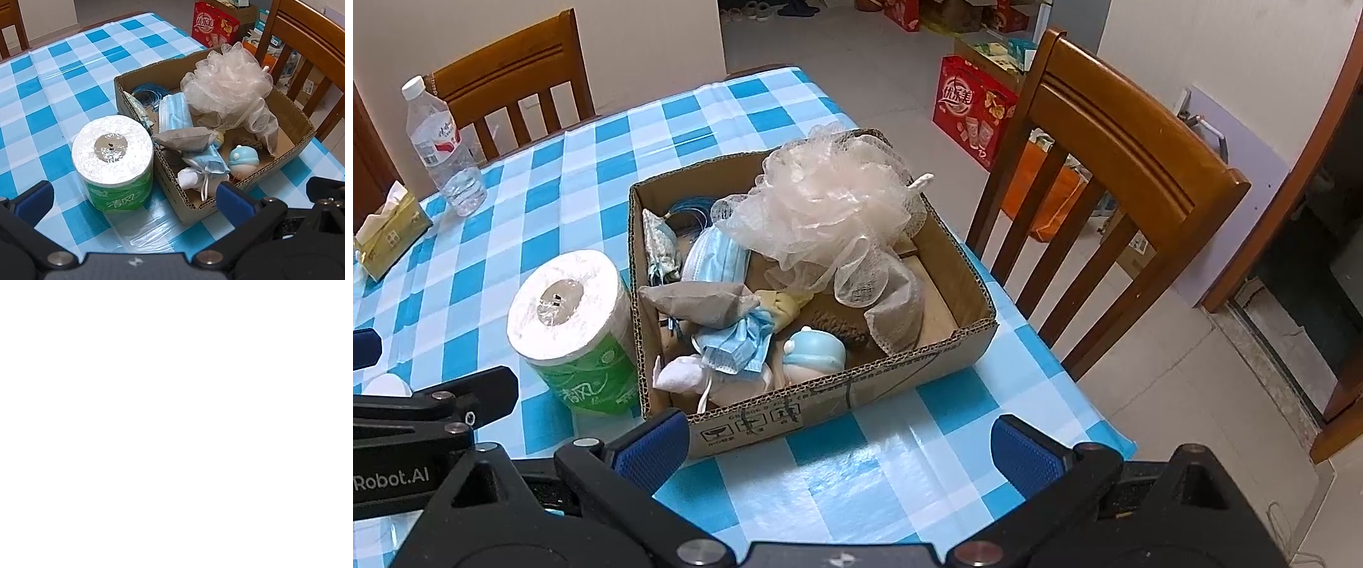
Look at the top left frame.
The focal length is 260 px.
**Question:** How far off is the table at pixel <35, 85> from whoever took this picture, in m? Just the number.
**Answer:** 0.494

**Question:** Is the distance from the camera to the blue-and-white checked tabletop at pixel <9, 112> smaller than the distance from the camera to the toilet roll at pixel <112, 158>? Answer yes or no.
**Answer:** No.

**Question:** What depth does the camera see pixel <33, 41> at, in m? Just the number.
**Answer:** 1.856

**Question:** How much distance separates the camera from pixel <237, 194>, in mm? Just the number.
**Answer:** 125

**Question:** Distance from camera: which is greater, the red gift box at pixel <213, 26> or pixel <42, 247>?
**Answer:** red gift box at pixel <213, 26>

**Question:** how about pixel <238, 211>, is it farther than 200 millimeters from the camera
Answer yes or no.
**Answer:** No.

